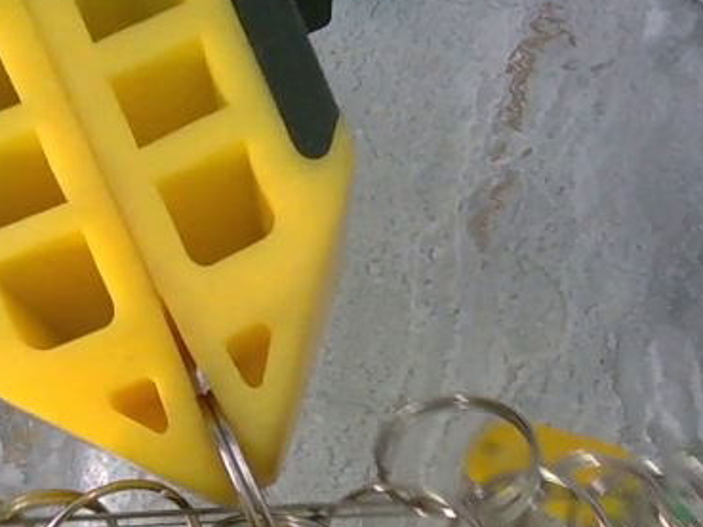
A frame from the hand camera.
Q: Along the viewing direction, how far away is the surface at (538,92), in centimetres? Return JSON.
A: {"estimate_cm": 28.9}
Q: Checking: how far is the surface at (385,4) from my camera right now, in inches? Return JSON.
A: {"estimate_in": 12.8}
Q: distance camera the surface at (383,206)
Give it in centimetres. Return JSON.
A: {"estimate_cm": 26.1}
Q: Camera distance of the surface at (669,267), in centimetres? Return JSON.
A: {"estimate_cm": 24.1}
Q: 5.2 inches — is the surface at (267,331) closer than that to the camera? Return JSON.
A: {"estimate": true}
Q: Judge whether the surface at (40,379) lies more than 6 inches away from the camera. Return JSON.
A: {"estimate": false}
